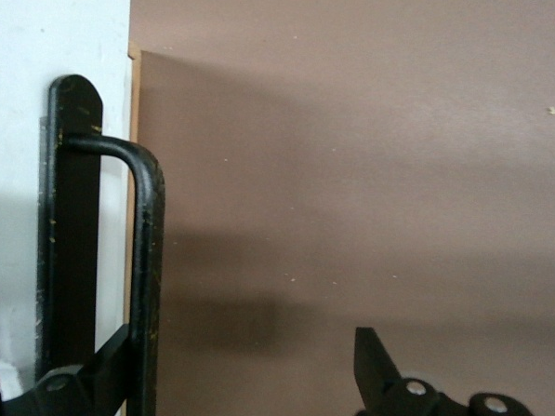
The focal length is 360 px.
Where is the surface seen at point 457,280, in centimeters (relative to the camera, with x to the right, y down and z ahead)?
(13.7, 5.5, 27.4)

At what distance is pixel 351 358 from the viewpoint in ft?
0.93

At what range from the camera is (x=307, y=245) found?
0.928ft

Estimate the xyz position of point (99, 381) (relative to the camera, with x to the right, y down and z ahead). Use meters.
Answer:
(-0.057, 0.055, 0.112)

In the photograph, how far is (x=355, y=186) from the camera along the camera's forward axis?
277mm

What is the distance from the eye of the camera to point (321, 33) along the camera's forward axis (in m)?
0.27

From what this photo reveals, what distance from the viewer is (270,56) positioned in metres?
0.28

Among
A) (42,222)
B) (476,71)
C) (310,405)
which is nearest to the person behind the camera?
(42,222)

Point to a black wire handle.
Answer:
(145, 263)

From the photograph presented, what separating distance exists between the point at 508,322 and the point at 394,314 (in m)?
0.09

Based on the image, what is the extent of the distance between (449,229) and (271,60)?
7.35 inches

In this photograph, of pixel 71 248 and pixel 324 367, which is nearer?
pixel 71 248

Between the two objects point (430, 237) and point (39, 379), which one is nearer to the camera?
point (39, 379)

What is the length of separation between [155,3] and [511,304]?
36.0 cm

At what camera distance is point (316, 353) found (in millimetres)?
286

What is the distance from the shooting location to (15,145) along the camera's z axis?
0.406 feet

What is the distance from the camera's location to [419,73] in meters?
0.27

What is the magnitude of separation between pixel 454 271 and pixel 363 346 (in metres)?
0.17
